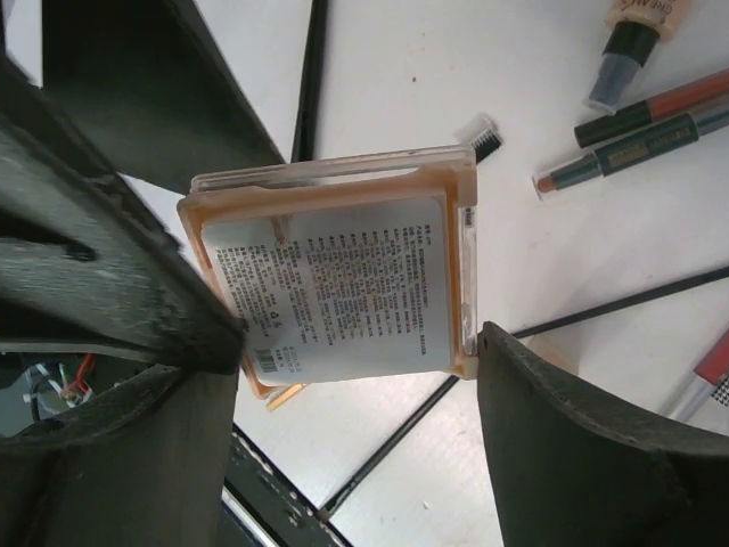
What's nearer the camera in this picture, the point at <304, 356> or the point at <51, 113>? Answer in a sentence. Measured from the camera, the closer of the point at <304, 356> and the point at <51, 113> is the point at <51, 113>.
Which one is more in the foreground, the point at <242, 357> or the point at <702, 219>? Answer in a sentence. Of the point at <702, 219> and the point at <242, 357>, the one nearer the lens is the point at <242, 357>.
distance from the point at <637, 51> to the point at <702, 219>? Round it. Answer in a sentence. The point at <702, 219> lies at a distance from the point at <637, 51> of about 10cm.
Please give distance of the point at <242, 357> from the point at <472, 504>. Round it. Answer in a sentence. The vector from the point at <242, 357> to the point at <472, 504> has a length of 27cm.
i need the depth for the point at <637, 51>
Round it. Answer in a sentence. Relative to the camera, the point at <637, 51> sits at a depth of 25cm.
